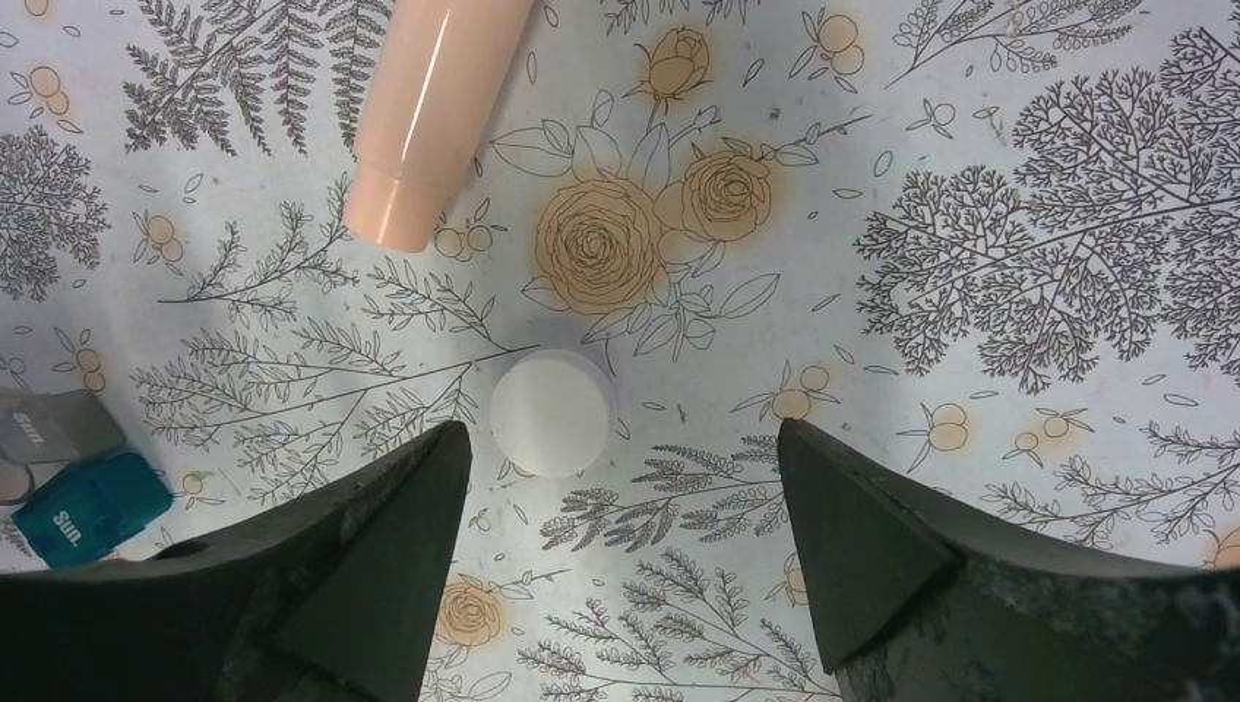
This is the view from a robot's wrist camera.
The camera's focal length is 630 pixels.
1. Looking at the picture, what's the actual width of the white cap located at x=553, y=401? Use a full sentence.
A grasp on the white cap located at x=553, y=401 requires a jaw opening of about 38mm.
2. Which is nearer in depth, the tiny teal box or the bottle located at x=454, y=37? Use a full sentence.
Of the tiny teal box and the bottle located at x=454, y=37, the camera is closer to the bottle.
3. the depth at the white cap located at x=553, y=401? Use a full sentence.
The scene depth at the white cap located at x=553, y=401 is 195mm.
